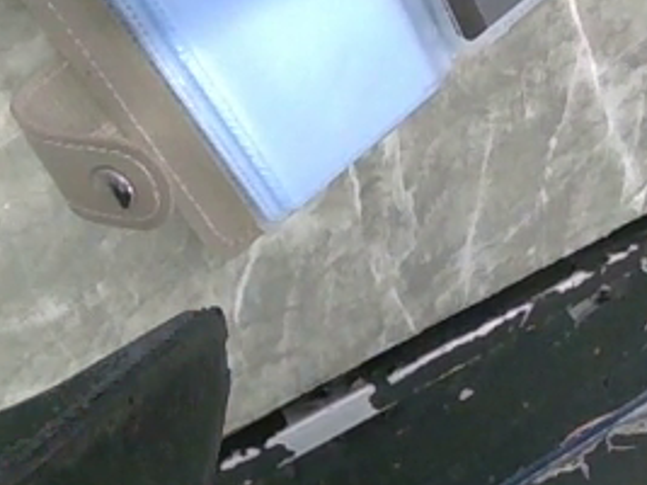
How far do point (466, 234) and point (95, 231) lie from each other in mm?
107

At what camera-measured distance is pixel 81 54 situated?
0.768 ft

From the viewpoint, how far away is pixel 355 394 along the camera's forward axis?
304 mm

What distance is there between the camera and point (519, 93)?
29.9 cm

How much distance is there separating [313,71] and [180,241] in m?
0.054

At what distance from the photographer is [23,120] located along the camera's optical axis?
232 mm

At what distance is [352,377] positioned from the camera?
304mm

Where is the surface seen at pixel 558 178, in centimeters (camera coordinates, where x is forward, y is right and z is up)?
(31.6, 7.3, 2.0)

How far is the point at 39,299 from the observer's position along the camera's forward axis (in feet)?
0.829

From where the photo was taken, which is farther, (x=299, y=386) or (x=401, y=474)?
(x=401, y=474)

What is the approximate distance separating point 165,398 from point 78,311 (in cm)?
13.6

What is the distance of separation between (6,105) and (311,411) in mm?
119

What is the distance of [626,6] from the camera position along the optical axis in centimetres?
30.8

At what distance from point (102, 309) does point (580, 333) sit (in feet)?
0.522

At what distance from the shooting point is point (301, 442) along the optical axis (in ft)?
0.983

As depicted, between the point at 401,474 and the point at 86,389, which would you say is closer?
the point at 86,389

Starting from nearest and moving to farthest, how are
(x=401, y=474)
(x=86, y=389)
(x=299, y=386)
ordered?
(x=86, y=389) → (x=299, y=386) → (x=401, y=474)

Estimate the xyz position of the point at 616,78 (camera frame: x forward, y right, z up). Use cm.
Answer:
(31.5, 9.1, 5.1)

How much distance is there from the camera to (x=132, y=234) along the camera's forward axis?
259 mm

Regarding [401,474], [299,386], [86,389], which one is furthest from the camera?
[401,474]

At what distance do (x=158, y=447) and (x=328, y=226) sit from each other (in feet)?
0.532

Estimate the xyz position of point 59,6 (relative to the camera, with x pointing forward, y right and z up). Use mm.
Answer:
(232, -55, 50)

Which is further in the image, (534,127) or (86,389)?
(534,127)
